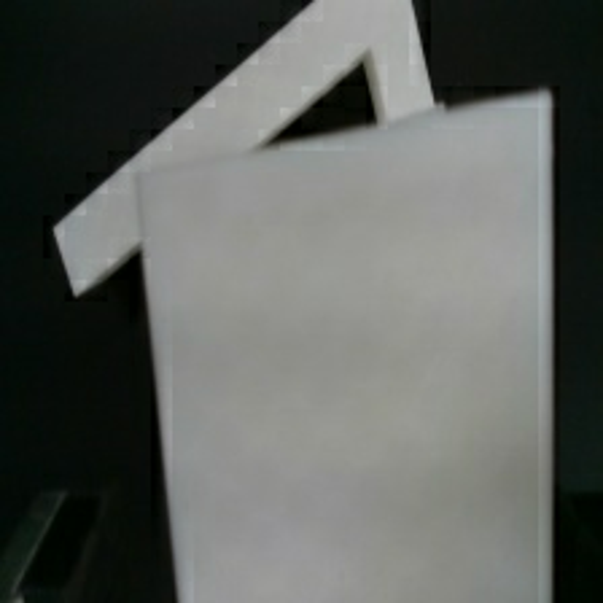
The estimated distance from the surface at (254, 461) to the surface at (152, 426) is 192mm.
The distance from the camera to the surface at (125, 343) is 231mm.
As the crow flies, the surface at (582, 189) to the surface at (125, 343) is 244mm.
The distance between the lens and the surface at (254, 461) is 63mm.
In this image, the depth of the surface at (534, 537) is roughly 61mm.
